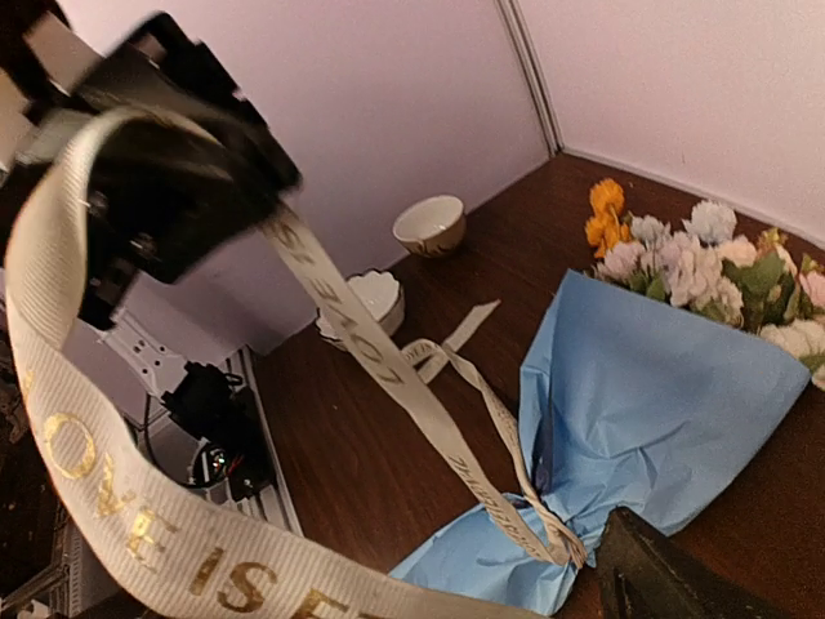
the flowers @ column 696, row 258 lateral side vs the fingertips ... right
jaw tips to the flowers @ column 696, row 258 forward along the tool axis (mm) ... 222
